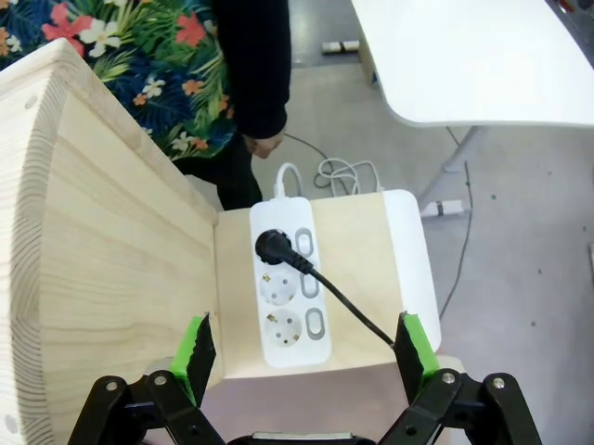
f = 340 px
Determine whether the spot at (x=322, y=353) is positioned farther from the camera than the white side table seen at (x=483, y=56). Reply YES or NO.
NO
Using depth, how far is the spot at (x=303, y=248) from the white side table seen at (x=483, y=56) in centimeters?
55.0 cm
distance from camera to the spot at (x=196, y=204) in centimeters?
33.5 cm
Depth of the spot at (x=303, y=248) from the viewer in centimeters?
34.7 cm
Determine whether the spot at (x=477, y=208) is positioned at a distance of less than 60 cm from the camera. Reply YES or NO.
NO
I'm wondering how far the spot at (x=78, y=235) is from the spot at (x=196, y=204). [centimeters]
19.3 cm
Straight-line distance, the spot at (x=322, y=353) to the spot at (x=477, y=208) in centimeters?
133.5 cm
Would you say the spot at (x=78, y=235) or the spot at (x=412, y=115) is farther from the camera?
The spot at (x=412, y=115)
